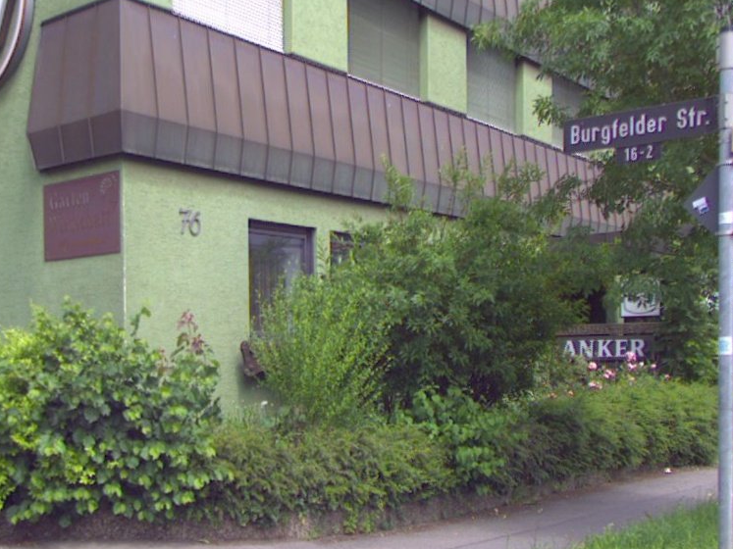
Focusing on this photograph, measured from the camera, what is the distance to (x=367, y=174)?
13265 millimetres

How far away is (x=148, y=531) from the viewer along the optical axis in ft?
24.3

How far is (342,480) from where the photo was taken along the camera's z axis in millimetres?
8082

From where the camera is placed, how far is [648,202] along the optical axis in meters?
8.42

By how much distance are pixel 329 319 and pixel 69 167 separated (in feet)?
10.9

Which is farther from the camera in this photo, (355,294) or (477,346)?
(477,346)

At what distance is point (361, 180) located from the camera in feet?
43.3

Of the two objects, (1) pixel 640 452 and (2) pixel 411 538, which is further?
(1) pixel 640 452

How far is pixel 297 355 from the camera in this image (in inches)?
343

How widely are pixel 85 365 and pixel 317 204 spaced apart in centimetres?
570

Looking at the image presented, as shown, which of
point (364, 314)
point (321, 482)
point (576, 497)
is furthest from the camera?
point (576, 497)

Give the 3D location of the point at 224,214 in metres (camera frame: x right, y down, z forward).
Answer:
(-1.58, -0.67, 10.94)

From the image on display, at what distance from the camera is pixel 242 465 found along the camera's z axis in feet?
24.7

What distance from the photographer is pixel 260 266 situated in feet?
40.1

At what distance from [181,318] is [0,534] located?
11.9 feet

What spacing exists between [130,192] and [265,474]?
354cm

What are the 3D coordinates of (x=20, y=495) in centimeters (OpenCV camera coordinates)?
(-265, 163, 710)

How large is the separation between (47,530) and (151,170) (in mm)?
4087

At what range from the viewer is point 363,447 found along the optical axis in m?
8.32

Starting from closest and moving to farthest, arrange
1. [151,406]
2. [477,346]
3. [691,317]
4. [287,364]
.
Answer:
1. [151,406]
2. [287,364]
3. [477,346]
4. [691,317]

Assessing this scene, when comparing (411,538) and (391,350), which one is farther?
(391,350)

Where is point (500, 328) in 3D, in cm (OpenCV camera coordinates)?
(132, 54, 1036)

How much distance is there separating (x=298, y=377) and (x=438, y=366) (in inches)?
69.3
